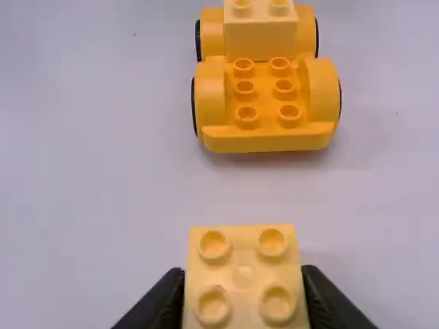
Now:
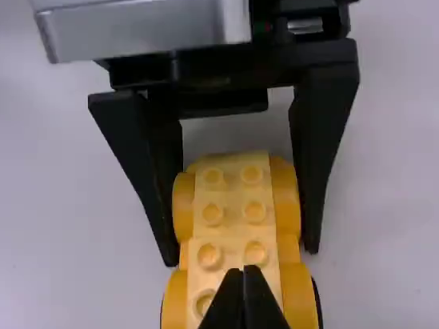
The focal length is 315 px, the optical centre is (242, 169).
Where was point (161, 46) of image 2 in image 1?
out of view
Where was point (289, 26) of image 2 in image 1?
out of view
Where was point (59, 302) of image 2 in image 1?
[52, 127]
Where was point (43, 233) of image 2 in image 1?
[37, 83]
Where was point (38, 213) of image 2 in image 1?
[32, 71]
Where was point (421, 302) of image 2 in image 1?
[392, 122]
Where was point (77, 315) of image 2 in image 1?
[70, 135]
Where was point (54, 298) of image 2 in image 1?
[47, 124]
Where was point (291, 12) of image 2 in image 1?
out of view
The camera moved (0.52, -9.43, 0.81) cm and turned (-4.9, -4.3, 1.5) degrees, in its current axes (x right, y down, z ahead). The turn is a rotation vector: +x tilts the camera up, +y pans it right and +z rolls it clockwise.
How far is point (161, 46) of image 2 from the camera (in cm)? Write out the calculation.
Same point in image 1: out of view, so can't triangulate
Depth by eye ≈ 6.2 cm
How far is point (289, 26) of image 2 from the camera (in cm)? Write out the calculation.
Same point in image 1: out of view, so can't triangulate
Depth by eye ≈ 12.1 cm
